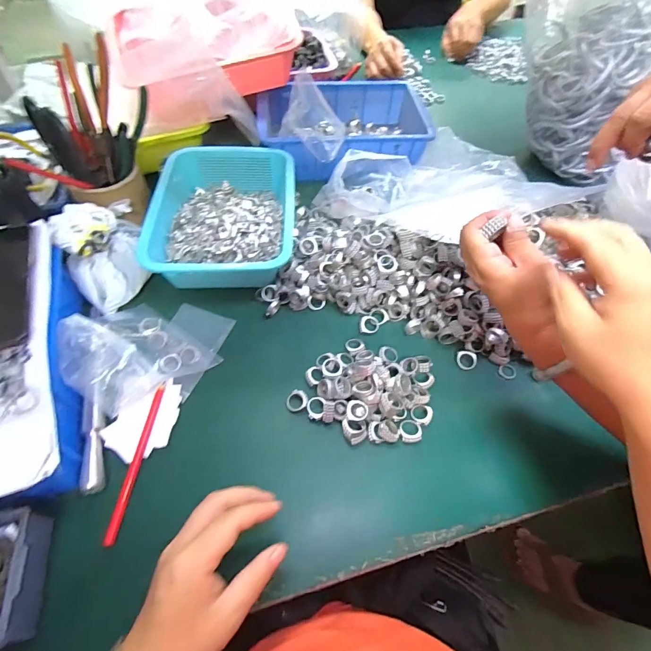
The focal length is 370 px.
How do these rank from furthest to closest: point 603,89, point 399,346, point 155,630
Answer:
1. point 603,89
2. point 399,346
3. point 155,630

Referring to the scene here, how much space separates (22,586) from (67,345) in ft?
0.712

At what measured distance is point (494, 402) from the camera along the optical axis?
0.432 m

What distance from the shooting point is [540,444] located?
40.0cm

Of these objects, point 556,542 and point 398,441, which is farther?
point 556,542

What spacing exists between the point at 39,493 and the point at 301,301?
334mm

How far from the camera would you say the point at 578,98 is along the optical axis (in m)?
0.569

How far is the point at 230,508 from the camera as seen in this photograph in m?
0.282

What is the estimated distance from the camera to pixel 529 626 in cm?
82.0

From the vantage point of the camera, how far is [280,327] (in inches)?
19.60

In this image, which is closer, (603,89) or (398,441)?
(398,441)

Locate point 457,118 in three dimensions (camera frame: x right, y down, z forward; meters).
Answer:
(0.361, -0.566, 1.013)

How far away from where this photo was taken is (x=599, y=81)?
1.802 feet

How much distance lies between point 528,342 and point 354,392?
18.1 cm

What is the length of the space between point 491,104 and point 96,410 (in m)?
1.085

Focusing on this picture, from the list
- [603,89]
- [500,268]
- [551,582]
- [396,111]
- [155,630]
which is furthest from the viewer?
[551,582]

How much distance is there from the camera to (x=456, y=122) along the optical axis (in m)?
1.021

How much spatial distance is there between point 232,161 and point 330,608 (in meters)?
0.623

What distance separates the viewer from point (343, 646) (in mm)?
289

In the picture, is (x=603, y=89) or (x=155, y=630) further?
(x=603, y=89)

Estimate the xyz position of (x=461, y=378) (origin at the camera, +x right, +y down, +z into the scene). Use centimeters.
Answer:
(16.8, 6.5, 45.5)

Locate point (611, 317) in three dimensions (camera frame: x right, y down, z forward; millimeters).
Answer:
(178, -5, 230)

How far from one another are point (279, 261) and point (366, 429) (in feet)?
0.768
